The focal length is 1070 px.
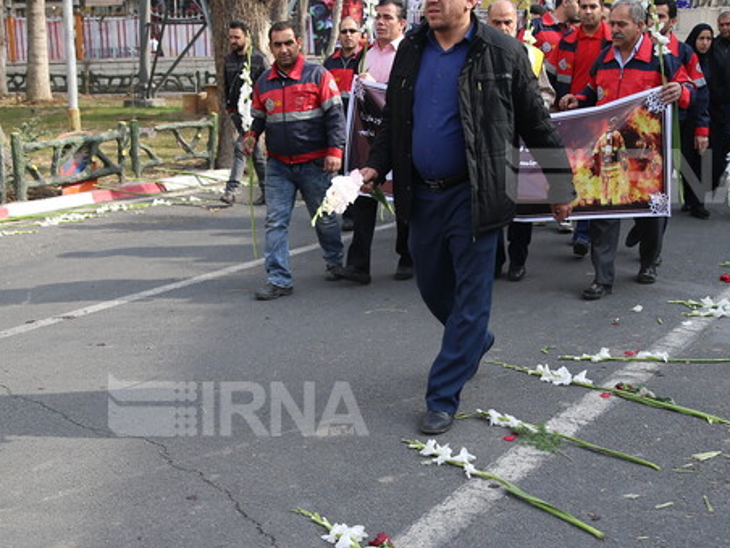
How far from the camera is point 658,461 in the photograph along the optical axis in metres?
4.89

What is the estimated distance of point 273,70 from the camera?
8.45 m

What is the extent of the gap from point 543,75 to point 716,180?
2.91 metres

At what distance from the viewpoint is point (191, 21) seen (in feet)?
103

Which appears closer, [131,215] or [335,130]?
[335,130]

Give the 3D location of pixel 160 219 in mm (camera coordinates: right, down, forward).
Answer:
(-2381, -626, 12549)

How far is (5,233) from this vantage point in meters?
11.6

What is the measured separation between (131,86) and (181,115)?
10.1 m

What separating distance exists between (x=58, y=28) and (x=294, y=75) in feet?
135

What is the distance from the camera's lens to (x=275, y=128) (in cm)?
845

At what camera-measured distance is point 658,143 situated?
8.44m

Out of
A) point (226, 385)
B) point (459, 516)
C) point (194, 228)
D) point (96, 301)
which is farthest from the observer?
point (194, 228)

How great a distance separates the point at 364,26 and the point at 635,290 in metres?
4.31

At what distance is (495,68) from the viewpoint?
546 cm

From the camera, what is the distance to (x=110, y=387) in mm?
6144

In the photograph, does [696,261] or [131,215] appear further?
[131,215]

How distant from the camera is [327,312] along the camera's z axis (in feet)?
25.4

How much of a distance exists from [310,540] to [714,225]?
8156 millimetres

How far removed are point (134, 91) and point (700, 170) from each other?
2187cm

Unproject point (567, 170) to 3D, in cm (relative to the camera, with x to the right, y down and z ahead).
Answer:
(125, -63, 671)

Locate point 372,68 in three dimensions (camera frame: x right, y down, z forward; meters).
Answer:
(0.06, -1.69, 9.10)

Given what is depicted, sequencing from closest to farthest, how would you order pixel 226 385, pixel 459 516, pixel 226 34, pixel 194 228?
pixel 459 516 → pixel 226 385 → pixel 194 228 → pixel 226 34
